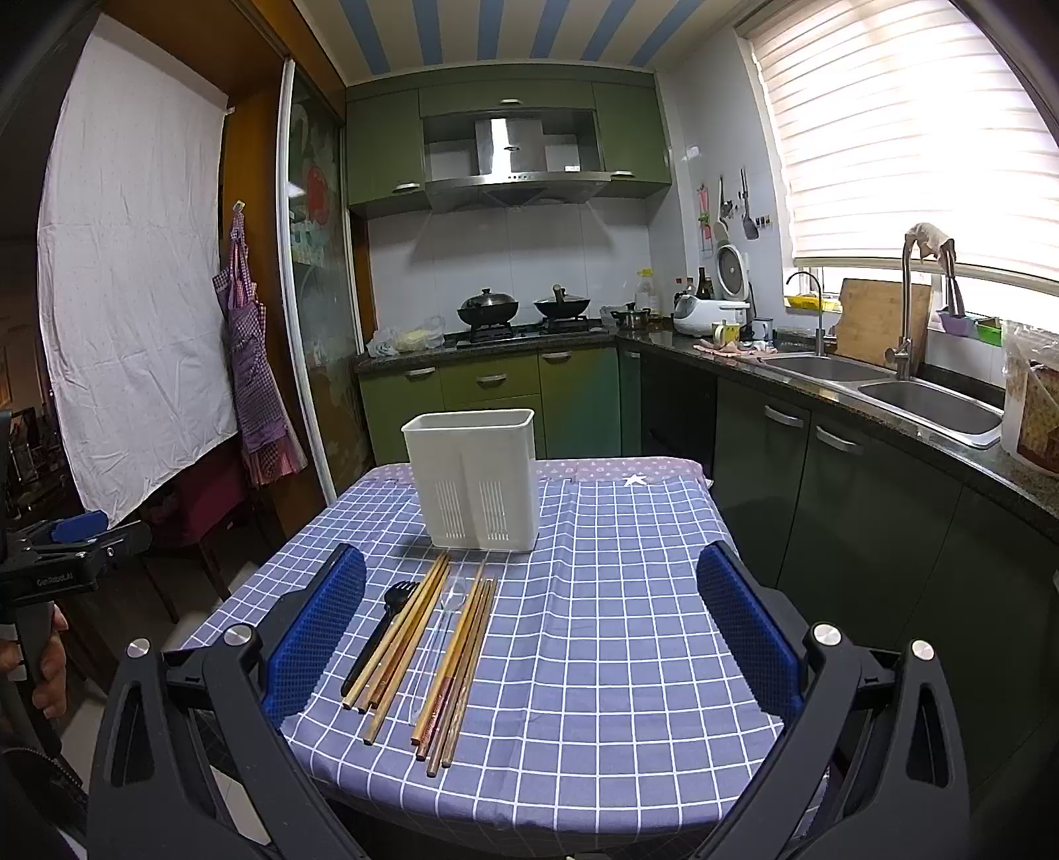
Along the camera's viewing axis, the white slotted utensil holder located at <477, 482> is 44.6 cm out.
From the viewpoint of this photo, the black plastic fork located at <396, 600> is 38.9 cm away.
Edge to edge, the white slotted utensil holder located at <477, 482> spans 14.5 cm.
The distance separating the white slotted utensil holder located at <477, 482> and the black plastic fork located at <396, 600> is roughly 15.7 cm.
